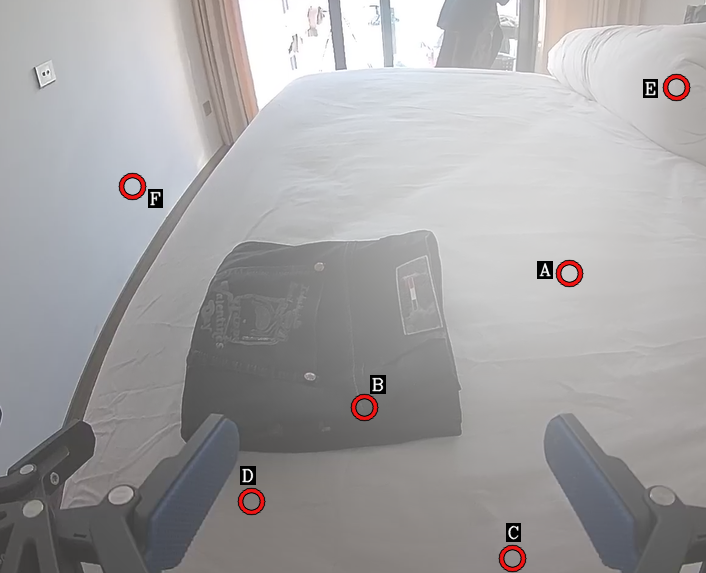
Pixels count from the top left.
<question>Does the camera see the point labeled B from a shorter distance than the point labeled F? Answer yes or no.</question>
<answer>Yes</answer>
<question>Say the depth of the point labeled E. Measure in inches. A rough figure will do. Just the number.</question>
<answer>22</answer>
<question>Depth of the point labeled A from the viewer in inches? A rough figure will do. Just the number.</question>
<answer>16</answer>
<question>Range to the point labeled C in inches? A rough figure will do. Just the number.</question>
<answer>8</answer>
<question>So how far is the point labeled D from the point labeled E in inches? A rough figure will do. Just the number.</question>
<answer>45</answer>
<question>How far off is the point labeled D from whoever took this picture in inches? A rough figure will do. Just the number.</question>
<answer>10</answer>
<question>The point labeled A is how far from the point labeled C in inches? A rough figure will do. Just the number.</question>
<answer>13</answer>
